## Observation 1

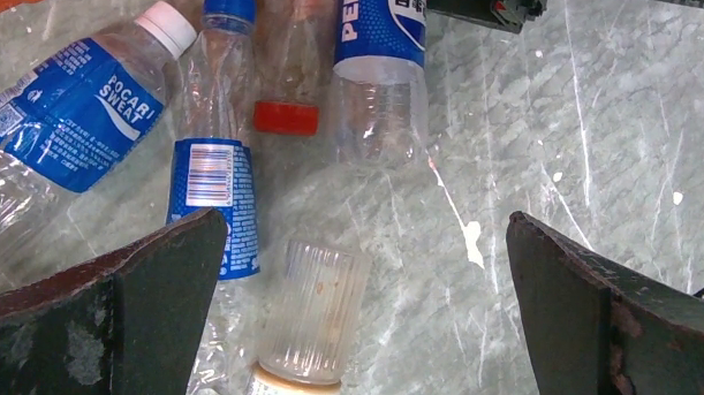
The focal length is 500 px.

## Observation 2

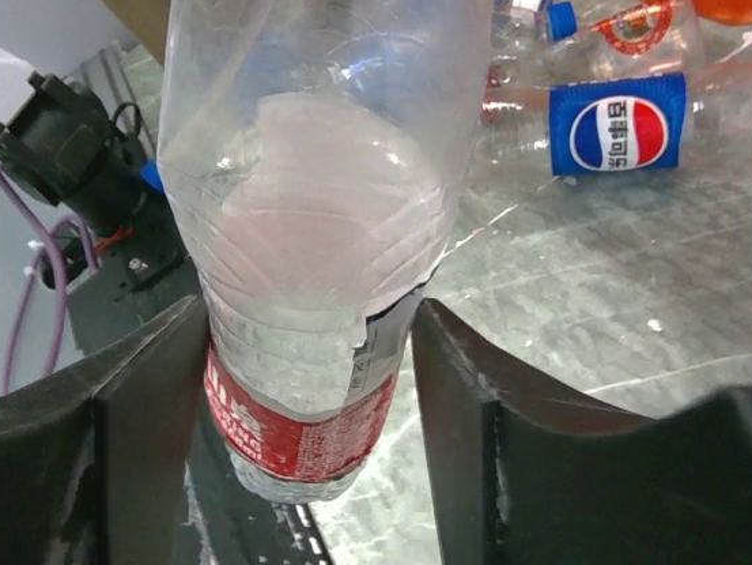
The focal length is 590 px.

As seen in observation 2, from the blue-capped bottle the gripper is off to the left.
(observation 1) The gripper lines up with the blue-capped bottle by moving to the left.
